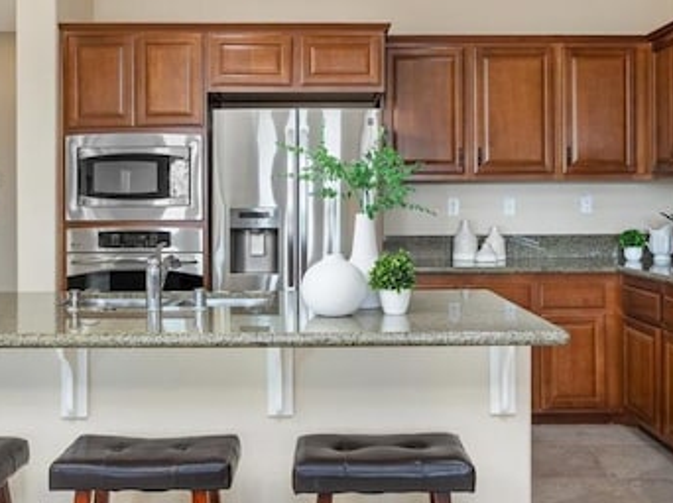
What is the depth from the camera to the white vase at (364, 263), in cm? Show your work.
Edge pixels: (364, 212), (364, 308)
Actual size across the line of sight ≈ 32.2 cm
Apparent size = 308 - 212 = 96 px
Focal length ≈ 760 px
Depth = focal length · actual size / apparent size = 760 · 32.2 / 96 = 254.9 cm
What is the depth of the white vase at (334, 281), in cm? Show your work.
Edge pixels: (299, 287), (369, 287)
Actual size across the line of sight ≈ 21.0 cm
Apparent size = 369 - 299 = 70 px
Depth = focal length · actual size / apparent size = 760 · 21.0 / 70 = 228.0 cm
